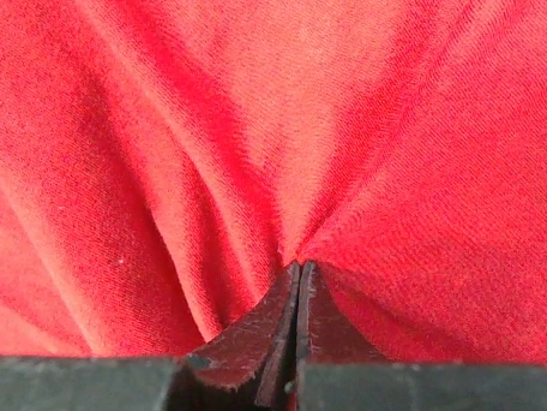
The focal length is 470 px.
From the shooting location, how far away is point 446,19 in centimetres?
11.6

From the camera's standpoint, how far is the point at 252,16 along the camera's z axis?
0.127m

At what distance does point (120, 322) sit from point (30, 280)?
0.039 m

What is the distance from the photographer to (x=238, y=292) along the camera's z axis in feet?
0.499

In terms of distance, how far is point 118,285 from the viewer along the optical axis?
0.499ft

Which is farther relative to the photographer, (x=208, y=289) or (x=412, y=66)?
(x=208, y=289)

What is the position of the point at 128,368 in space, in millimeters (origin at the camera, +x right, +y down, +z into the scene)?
(-10, 12, 34)

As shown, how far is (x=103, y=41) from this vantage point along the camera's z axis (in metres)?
0.140

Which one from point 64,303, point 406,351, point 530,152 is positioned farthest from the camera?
point 64,303

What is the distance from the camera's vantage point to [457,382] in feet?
0.103

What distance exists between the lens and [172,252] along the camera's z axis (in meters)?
0.152

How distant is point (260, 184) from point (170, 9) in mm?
54

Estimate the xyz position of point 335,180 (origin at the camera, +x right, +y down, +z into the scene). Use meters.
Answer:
(0.017, -0.007, 0.132)

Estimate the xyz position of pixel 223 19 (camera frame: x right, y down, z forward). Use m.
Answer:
(-0.013, -0.050, 0.129)

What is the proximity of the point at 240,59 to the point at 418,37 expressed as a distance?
4.7 cm

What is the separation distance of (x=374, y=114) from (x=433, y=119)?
16 mm

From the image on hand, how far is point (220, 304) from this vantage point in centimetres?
15.3

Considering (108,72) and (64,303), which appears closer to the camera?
(108,72)

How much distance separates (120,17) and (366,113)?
0.236 feet

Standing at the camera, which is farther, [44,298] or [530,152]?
[44,298]

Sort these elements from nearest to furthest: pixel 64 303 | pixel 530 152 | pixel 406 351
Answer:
1. pixel 530 152
2. pixel 406 351
3. pixel 64 303

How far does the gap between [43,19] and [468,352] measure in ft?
0.519

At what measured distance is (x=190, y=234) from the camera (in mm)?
148
